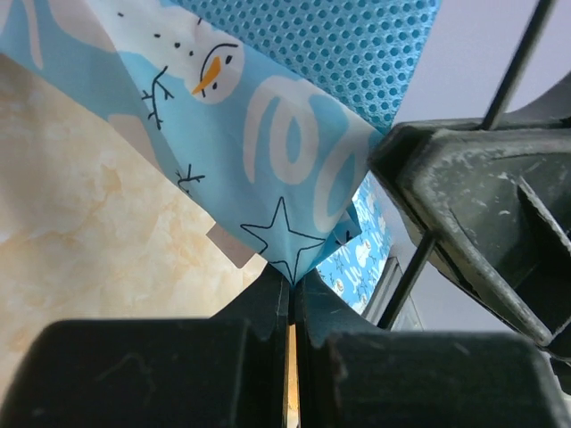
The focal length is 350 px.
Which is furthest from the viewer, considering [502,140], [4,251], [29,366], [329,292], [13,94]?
[13,94]

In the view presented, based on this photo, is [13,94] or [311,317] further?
[13,94]

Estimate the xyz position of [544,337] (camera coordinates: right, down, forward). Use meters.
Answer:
(0.072, 0.035, 0.097)

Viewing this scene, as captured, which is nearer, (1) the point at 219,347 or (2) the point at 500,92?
(1) the point at 219,347

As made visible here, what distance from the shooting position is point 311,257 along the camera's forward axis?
103 mm

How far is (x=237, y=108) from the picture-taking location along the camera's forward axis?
0.10m

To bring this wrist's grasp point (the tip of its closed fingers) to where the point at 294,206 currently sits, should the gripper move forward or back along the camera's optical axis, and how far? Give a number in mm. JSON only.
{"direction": "back", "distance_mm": 51}

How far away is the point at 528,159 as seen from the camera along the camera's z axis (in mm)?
81

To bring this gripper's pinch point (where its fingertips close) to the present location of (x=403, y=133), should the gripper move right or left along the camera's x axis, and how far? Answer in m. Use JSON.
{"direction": "right", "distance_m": 0.024}

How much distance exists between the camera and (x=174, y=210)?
11.18 inches

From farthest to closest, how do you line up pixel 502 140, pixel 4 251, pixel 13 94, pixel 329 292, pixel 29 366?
pixel 13 94, pixel 4 251, pixel 329 292, pixel 502 140, pixel 29 366

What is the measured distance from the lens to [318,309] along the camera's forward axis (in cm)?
8.3

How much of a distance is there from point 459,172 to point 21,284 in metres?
0.22

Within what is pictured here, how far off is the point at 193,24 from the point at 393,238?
65.2 centimetres

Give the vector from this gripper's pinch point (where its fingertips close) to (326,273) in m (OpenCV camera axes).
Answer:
(0.044, 0.053, 0.277)

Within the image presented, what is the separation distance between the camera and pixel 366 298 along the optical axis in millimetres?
505

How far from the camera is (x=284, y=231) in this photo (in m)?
0.10

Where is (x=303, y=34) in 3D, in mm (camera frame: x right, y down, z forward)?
(4, -50, 96)

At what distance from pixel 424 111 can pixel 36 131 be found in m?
0.56

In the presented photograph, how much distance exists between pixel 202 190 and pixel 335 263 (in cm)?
35.9

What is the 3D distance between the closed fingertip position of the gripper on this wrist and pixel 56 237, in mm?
152

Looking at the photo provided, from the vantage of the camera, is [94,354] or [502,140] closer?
[94,354]

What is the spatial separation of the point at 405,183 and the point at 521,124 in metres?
0.05

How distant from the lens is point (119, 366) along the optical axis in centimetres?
3.1

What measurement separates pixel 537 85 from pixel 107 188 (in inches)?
22.78

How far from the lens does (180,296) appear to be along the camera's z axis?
26.9 cm

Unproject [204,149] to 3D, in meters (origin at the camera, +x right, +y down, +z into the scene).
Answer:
(-0.025, -0.019, 0.104)
